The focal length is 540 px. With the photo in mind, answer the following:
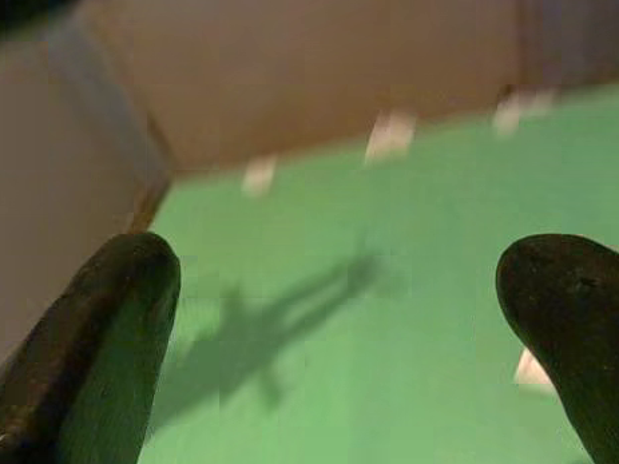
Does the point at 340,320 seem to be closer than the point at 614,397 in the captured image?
No

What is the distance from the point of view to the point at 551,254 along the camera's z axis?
0.292 ft

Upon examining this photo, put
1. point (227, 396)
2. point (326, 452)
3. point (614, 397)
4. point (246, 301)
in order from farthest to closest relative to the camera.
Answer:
point (246, 301) → point (227, 396) → point (326, 452) → point (614, 397)

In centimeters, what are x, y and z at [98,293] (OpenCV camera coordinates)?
(-3.0, 0.9, 7.6)

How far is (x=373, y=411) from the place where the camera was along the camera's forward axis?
316 millimetres

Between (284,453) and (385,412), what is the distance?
0.064 meters

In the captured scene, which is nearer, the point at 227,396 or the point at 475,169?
the point at 227,396

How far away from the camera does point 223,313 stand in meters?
0.430

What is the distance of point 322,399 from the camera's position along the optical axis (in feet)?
1.095

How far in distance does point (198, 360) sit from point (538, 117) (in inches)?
14.65

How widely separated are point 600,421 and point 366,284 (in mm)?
320

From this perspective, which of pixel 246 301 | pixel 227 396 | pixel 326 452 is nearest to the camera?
pixel 326 452

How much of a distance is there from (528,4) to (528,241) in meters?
1.024

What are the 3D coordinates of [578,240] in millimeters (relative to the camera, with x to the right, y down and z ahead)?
(44, 1, 88)

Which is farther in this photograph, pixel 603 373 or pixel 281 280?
pixel 281 280

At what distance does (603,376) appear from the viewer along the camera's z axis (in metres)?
0.076

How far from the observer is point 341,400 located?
1.078 feet

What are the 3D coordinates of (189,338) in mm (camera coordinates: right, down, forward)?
(-94, 84, 421)

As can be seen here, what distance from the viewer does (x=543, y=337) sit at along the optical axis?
91mm

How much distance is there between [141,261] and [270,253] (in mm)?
385

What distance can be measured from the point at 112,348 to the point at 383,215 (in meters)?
0.396

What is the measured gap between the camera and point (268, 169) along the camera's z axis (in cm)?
59.9

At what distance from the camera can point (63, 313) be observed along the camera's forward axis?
0.237 ft
